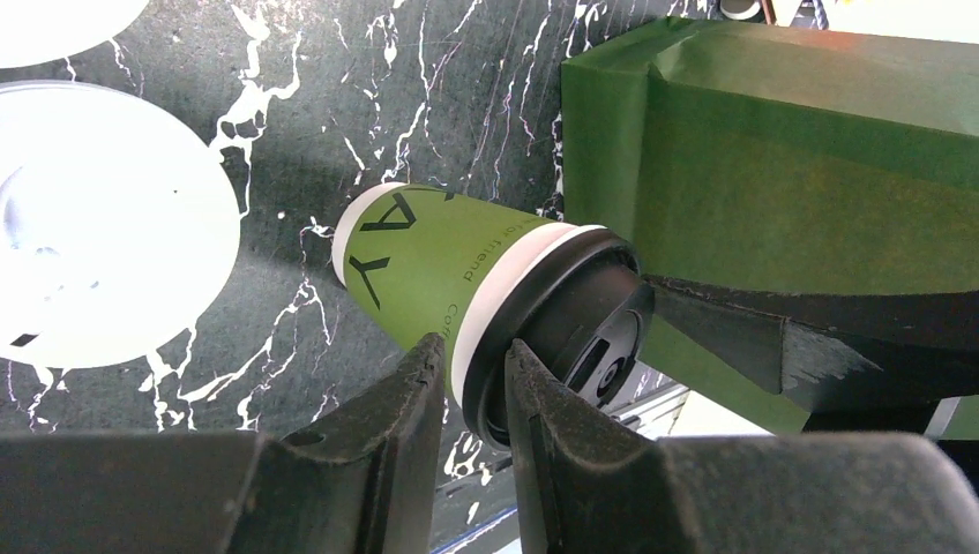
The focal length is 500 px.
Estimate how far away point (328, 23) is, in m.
0.186
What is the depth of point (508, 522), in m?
0.509
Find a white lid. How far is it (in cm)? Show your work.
Position in the image: (120, 216)
Edges: (120, 92), (120, 362)
Size in pixels = 362 - 92 = 270 px
True size: about 8.7 cm
Depth = focal length * true size / size in pixels = 500 * 8.7 / 270 = 16.1 cm
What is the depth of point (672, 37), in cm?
28.1
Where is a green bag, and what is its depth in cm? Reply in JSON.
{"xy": [772, 143], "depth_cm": 22.2}
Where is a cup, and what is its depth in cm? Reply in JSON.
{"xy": [484, 274], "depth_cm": 15.6}
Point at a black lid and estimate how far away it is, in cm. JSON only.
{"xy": [576, 308], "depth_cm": 14.9}
